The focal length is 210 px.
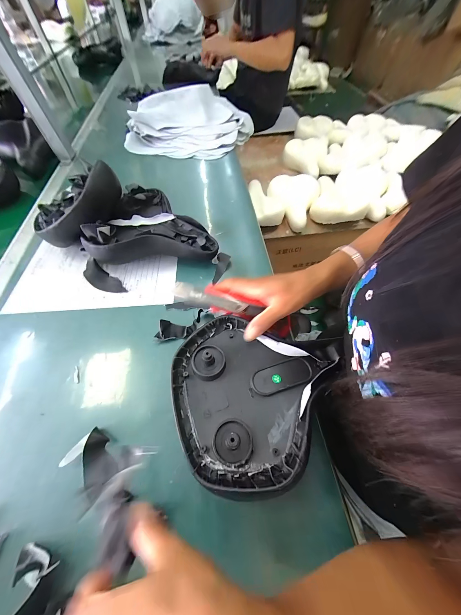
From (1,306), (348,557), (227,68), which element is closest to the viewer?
(348,557)

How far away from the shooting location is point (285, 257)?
1140 mm

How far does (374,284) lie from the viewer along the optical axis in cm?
18.3

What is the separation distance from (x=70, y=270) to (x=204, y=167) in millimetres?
497

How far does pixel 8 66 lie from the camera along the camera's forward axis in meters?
0.492

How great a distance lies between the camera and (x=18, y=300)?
0.382 m

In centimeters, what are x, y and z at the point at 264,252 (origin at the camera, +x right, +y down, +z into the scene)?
(7.7, -12.4, 48.1)

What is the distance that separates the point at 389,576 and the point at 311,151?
4.338ft

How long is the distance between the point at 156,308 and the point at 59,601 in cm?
31.9

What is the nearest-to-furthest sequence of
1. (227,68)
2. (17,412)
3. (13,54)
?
(17,412) → (13,54) → (227,68)

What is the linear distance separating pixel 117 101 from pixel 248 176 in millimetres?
696

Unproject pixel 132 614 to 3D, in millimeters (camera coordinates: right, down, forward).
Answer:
(-55, 172, 120)

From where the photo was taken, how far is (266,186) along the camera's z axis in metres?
1.041

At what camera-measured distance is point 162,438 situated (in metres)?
0.271

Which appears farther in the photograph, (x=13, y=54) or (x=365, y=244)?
(x=13, y=54)

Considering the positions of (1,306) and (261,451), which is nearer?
(261,451)

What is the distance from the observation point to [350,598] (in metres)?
0.139

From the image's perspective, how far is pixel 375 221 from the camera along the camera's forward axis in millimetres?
790

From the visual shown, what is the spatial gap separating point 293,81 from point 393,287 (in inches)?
98.07

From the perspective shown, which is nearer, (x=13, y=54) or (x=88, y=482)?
(x=88, y=482)

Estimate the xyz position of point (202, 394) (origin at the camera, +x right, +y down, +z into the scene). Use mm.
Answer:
(-33, 102, 253)

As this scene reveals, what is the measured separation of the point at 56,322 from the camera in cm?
35.7

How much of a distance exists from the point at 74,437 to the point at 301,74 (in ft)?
9.107
